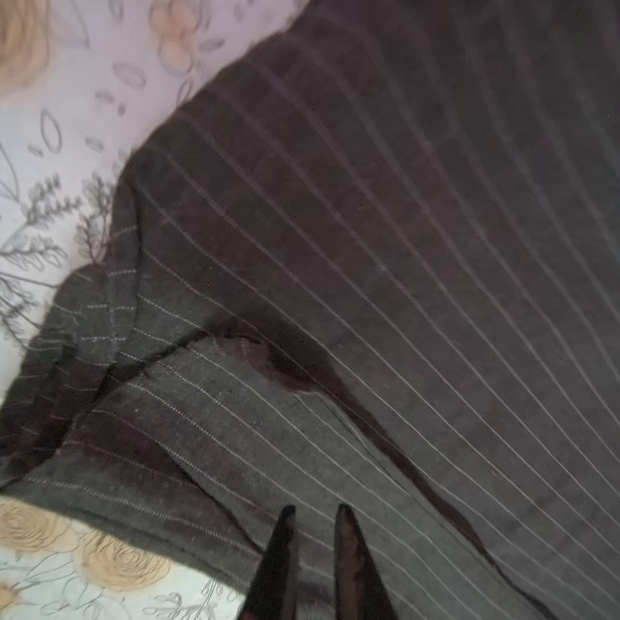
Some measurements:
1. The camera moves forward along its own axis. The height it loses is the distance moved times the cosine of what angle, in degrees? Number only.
19
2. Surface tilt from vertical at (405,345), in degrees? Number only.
90
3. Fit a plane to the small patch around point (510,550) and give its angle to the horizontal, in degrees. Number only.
1
